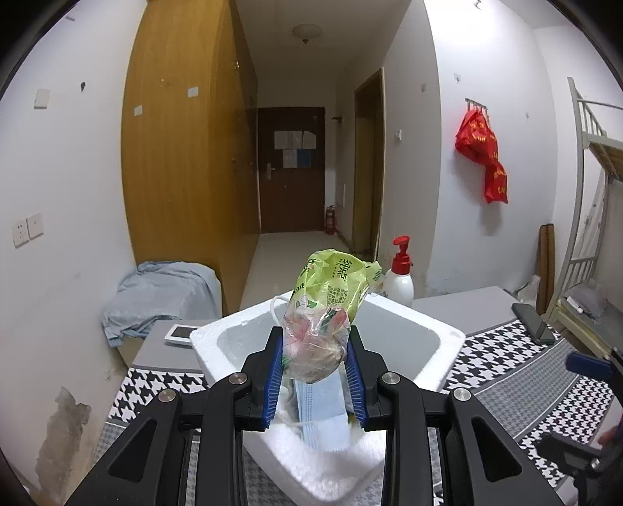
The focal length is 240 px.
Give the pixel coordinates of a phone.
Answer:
(532, 323)

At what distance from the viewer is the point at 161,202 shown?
112.2 centimetres

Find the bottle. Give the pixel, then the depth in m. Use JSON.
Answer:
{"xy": [401, 276], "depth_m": 0.326}

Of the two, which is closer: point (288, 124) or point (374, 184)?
point (374, 184)

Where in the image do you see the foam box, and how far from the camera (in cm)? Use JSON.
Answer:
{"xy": [440, 350], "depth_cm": 16.5}

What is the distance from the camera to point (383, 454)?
3.68 inches

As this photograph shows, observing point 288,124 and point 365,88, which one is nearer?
point 365,88

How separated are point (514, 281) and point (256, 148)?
144.98 inches

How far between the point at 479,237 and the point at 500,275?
1.638ft

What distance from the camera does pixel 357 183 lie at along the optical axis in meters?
2.643

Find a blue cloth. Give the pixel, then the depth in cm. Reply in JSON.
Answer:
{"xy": [160, 296], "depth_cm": 99.0}

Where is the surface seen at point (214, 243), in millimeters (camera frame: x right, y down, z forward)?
(-558, -159, 1275)

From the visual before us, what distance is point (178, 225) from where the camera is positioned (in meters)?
1.195

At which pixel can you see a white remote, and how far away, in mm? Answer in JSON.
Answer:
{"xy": [179, 334], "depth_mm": 396}

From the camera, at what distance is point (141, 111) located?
2.844ft

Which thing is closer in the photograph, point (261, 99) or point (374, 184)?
point (374, 184)

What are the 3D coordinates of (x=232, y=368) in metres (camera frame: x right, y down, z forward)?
(-0.058, 0.069, 0.155)

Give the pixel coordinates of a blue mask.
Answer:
(321, 413)

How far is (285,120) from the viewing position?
3.163 meters

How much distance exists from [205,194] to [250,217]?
1.616 m

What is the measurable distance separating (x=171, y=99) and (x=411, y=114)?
1.523 meters

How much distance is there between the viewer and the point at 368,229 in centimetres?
282.3

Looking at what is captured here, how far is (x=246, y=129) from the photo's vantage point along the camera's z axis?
7.326 ft
